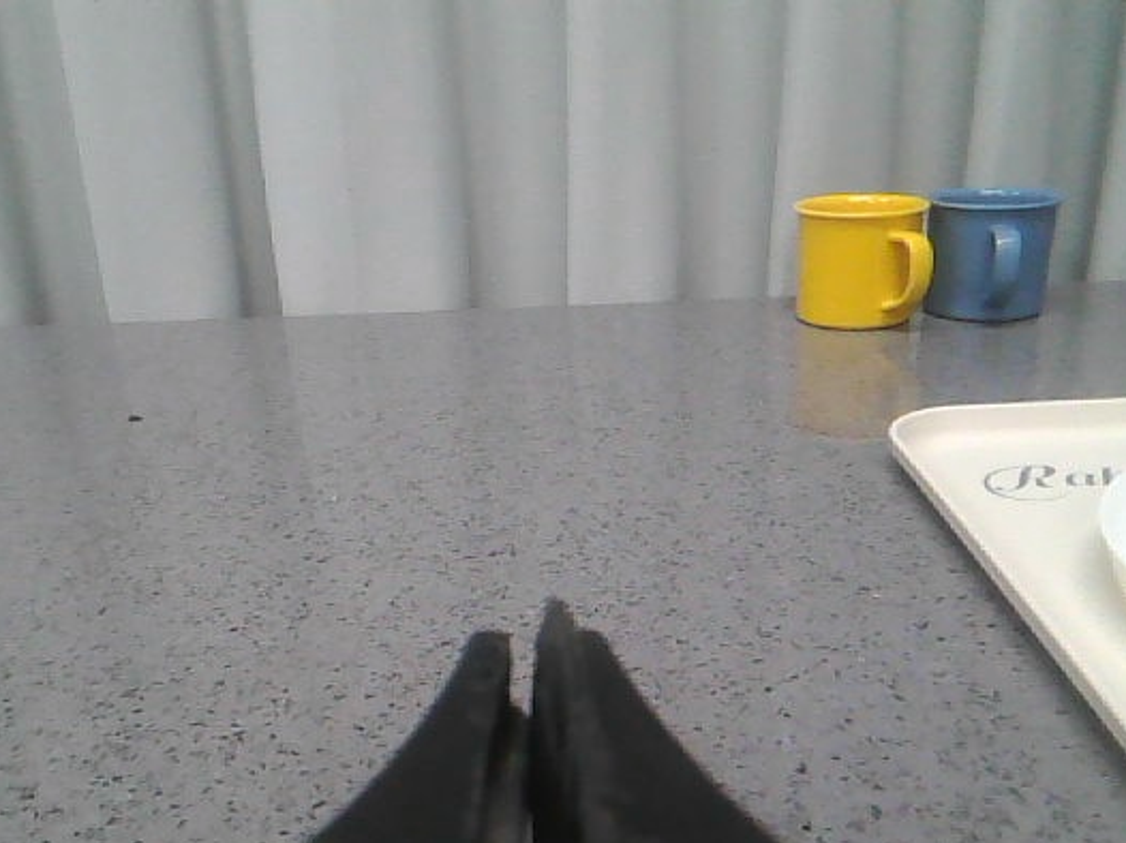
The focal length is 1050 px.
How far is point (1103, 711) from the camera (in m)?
0.250
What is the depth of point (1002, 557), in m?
0.336
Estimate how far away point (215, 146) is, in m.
0.688
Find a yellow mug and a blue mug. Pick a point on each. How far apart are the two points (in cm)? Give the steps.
Yellow mug: pixel (865, 247), depth ≈ 59.2 cm
Blue mug: pixel (990, 234), depth ≈ 58.9 cm
Difference in the image plane ≈ 6.8 cm
Depth difference = 59.2 − 58.9 = 0.3 cm
Total distance = √(difference in the image plane² + depth difference²) = √(6.8² + 0.3²) = 6.8 cm
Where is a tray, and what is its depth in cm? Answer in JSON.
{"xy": [1017, 476], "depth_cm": 39.5}
